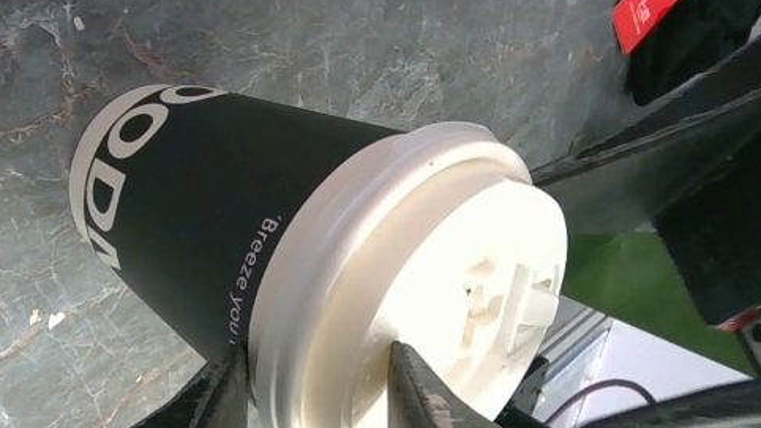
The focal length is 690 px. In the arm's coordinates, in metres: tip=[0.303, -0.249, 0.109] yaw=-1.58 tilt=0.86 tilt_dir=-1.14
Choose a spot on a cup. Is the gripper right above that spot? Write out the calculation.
Cup: at (198, 214)
Going straight down, the gripper lands at: (96, 225)
Offset right in the picture ≈ -0.002 m
Offset up in the picture ≈ 0.024 m
Picture right, in the arm's axes = (cos(yaw), sin(yaw)) = (cos(-1.58), sin(-1.58)) = (-0.009, -1.000)
Picture up, in the arm's axes = (-sin(yaw), cos(yaw)) = (1.000, -0.009)
Move = offset right · picture right + offset up · picture up = -0.002 · (-0.009, -1.000) + 0.024 · (1.000, -0.009) = (0.024, 0.002) m
Goal = tip + move = (0.303, -0.249) + (0.024, 0.002) = (0.327, -0.247) m
Distance to move = √(0.024² + 0.002²) = 0.024 m
Lined up (within 0.02 m)? 0.024 ≥ 0.02, so no
